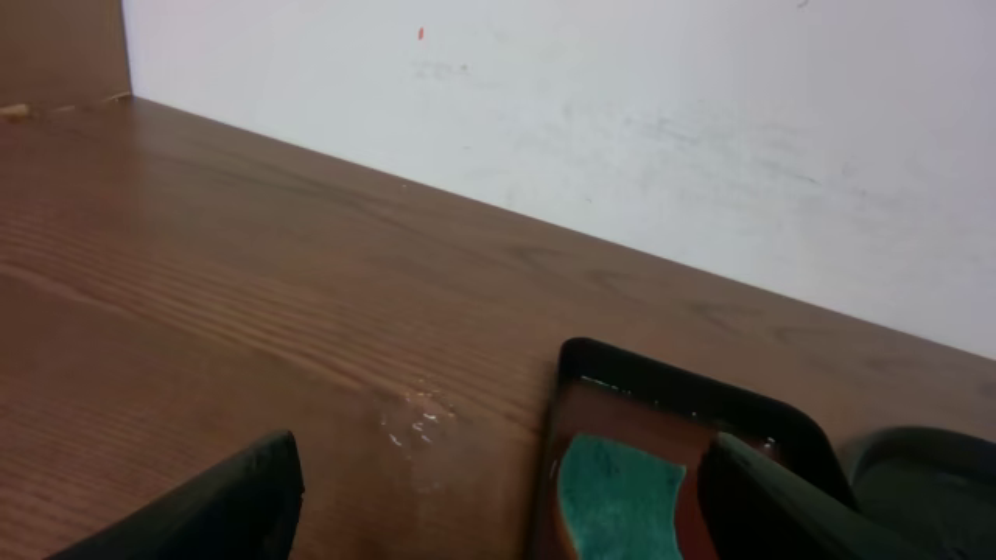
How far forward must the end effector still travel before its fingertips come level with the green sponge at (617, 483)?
approximately 5 inches
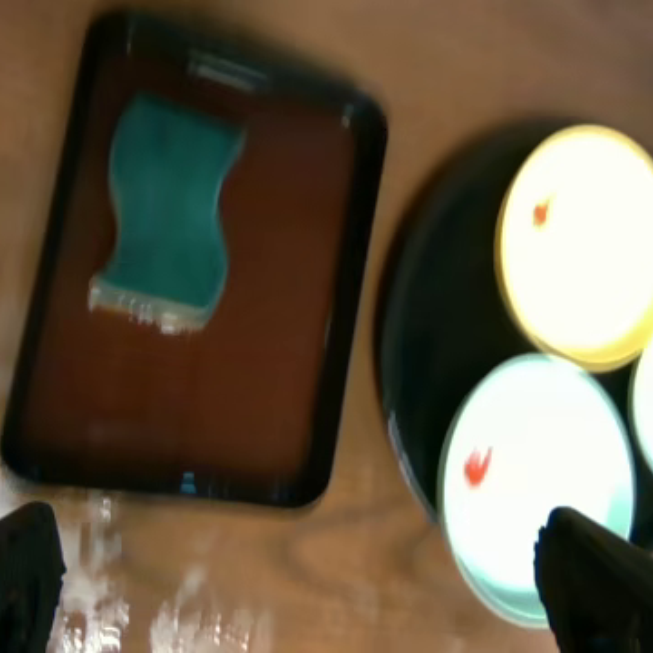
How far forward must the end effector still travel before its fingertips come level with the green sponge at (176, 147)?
approximately 11 inches
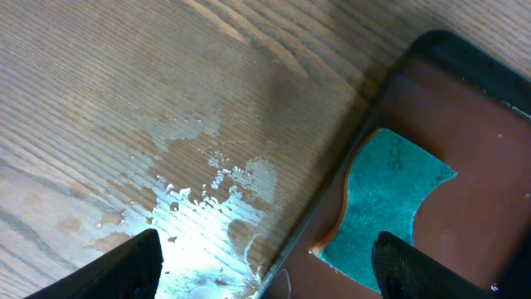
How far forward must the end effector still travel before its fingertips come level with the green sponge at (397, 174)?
approximately 4 inches
